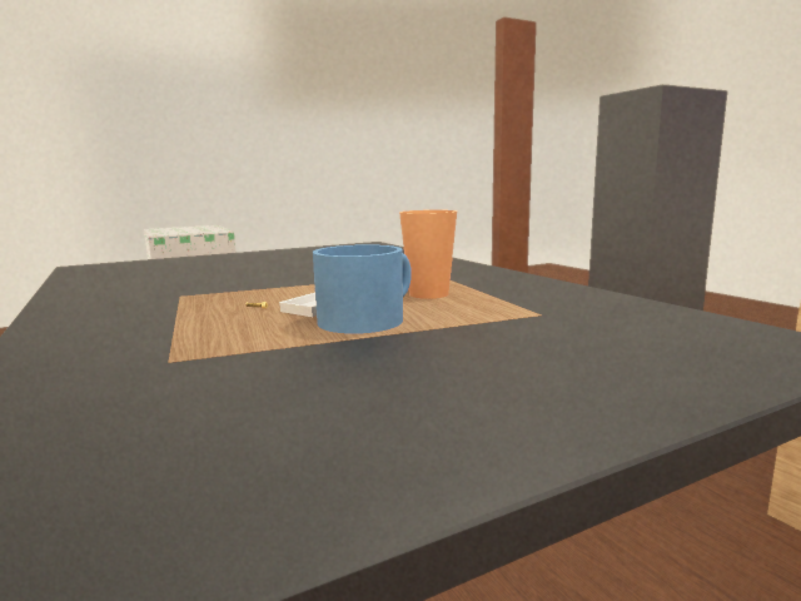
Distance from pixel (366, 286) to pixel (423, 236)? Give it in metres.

0.148

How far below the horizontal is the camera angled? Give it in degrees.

13

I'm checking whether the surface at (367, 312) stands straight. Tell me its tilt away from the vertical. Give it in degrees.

1

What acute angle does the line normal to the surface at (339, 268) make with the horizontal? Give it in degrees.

0

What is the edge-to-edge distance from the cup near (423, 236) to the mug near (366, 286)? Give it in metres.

0.047

